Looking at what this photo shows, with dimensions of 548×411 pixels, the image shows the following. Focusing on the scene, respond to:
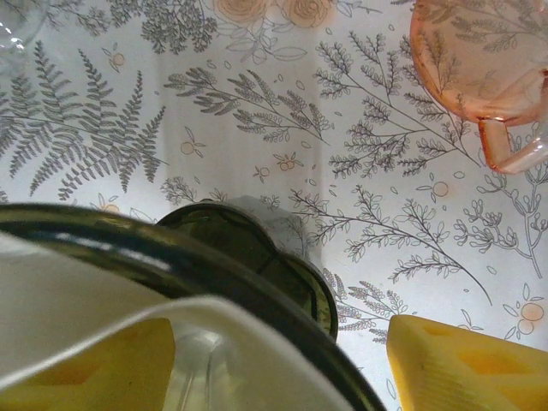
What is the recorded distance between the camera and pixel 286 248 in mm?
213

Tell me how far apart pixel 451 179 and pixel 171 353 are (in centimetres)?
18.4

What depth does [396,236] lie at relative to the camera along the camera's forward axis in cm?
20.7

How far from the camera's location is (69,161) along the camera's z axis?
8.72 inches

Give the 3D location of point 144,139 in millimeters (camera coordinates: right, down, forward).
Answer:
(-86, -43, 217)

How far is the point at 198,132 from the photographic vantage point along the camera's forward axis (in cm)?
21.4

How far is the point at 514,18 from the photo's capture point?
19.4 centimetres

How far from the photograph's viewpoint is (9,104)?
223 mm

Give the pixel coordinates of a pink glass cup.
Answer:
(471, 60)

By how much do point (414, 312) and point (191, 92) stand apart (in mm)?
199

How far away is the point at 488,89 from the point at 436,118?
0.111 ft

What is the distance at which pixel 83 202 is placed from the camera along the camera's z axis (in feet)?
0.73

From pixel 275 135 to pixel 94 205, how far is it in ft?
0.42

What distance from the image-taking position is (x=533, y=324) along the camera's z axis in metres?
0.20

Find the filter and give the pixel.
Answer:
(103, 282)

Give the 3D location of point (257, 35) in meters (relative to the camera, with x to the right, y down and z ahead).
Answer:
(-0.012, -0.106, 0.207)
